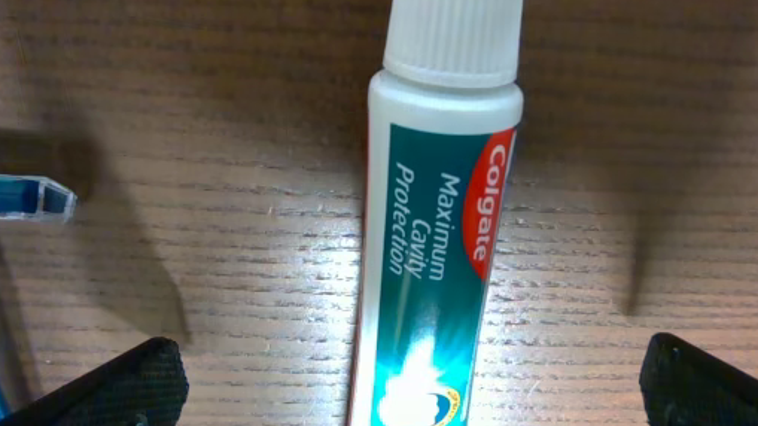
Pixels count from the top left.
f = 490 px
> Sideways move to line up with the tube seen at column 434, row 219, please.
0.2 inches right
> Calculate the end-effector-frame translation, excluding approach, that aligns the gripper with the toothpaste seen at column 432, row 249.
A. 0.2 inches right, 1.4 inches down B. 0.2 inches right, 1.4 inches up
B.
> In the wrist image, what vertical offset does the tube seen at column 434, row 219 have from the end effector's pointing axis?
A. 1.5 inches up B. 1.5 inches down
A.
